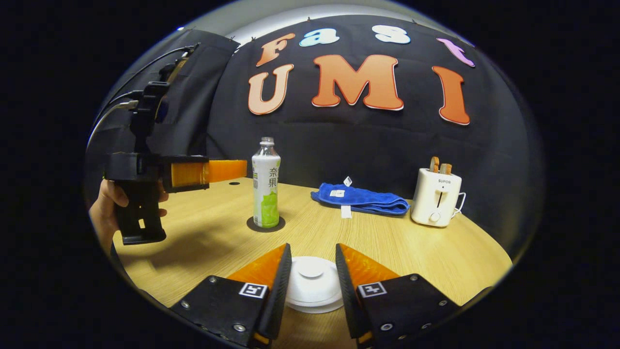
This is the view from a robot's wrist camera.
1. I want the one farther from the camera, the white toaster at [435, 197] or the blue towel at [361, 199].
blue towel
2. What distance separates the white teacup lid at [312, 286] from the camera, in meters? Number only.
0.089
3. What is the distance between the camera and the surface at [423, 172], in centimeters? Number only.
32.4
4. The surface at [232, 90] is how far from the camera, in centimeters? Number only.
72.7
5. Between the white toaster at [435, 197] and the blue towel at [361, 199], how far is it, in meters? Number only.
0.226
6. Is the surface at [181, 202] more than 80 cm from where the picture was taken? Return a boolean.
False
